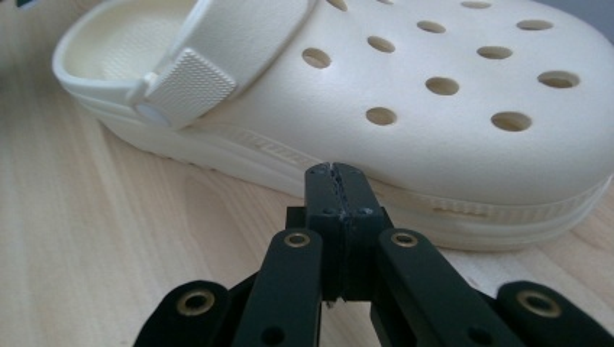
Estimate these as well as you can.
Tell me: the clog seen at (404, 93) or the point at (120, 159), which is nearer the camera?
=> the clog seen at (404, 93)
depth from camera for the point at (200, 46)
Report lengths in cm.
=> ~10.8 cm
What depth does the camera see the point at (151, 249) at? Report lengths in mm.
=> ~166 mm
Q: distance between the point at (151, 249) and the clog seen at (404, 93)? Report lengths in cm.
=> ~14.7 cm
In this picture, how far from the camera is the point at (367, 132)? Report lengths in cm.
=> ~10.5 cm
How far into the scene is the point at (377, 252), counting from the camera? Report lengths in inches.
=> ~2.8 in
